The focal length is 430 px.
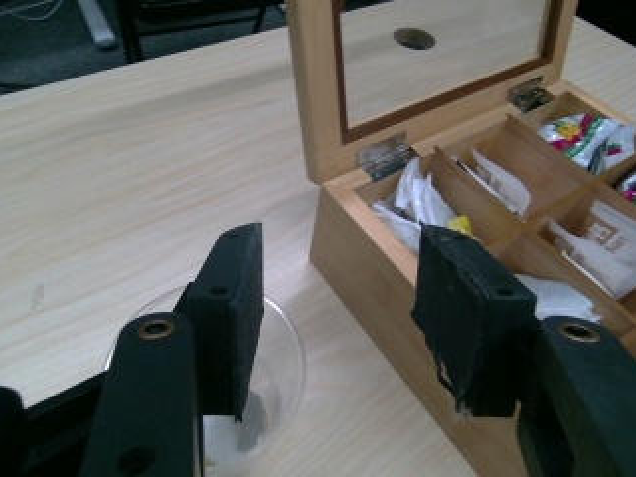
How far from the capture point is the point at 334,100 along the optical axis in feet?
0.734

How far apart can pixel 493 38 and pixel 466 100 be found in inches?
1.94

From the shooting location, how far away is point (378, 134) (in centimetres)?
25.2

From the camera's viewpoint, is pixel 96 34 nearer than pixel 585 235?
No

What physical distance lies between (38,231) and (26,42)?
1.616 m

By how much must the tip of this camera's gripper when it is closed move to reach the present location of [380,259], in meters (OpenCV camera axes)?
(0.025, 0.003, 0.106)

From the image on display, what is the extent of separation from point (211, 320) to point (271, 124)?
33.2cm

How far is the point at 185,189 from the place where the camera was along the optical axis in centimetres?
32.6

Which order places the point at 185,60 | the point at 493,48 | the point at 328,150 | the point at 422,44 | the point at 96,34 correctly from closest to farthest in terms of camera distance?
the point at 328,150, the point at 422,44, the point at 493,48, the point at 185,60, the point at 96,34

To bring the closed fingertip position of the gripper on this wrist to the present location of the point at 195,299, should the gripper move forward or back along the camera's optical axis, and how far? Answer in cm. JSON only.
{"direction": "back", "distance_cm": 4.1}

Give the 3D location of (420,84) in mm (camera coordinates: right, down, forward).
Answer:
(62, -94, 264)

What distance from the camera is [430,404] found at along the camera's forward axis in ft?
0.780

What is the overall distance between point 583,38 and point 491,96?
357 mm

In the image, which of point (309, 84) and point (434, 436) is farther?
point (434, 436)

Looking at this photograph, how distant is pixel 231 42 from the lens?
46.2cm

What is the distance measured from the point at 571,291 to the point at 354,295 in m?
0.114

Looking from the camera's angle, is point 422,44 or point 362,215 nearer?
point 362,215

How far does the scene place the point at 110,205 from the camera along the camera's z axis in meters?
0.310

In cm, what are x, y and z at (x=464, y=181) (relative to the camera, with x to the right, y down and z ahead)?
(8.7, -3.4, 25.9)

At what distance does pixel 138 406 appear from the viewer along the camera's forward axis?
53 millimetres

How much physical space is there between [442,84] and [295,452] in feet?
0.767

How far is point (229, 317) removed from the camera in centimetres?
7.2

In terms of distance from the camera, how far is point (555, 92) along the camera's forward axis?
0.322 meters

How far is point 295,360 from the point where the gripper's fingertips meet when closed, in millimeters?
59

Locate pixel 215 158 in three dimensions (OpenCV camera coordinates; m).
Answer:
(-0.084, -0.066, 0.350)

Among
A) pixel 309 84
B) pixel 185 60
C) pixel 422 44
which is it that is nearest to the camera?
pixel 309 84

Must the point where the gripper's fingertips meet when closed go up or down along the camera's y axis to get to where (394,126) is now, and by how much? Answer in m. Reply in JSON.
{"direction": "up", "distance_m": 0.074}
